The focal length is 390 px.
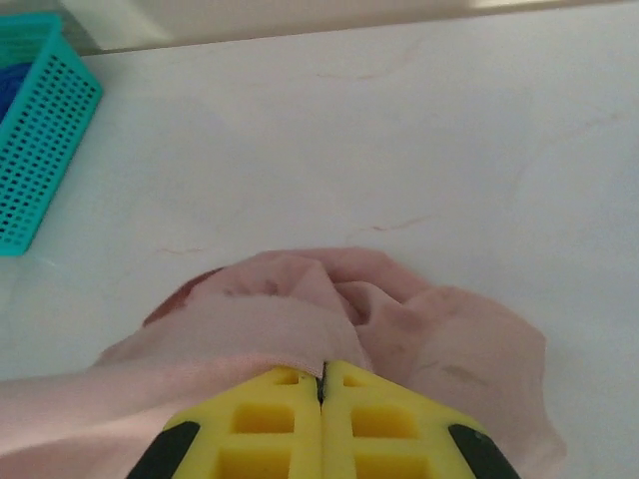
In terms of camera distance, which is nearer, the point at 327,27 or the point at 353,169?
the point at 353,169

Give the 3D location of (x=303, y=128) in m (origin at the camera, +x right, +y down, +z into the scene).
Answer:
(-0.016, -0.119, 0.421)

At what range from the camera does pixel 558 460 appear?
0.784ft

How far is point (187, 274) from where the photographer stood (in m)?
0.422

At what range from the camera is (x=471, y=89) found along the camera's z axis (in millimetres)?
357

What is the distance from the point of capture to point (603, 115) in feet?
1.007

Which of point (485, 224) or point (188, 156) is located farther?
point (188, 156)

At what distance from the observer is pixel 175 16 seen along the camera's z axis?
0.507 m

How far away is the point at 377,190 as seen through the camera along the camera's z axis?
36.4cm

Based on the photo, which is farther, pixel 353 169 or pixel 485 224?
pixel 353 169

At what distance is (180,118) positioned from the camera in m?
0.505

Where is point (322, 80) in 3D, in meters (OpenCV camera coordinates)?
(0.006, -0.175, 0.430)

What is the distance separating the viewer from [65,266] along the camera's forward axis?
1.660ft

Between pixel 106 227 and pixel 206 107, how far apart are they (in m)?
0.198

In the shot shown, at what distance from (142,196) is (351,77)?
0.953 ft

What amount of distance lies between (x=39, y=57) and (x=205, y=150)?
245 mm

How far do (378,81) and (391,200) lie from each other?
13.4 cm

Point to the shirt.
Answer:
(300, 329)
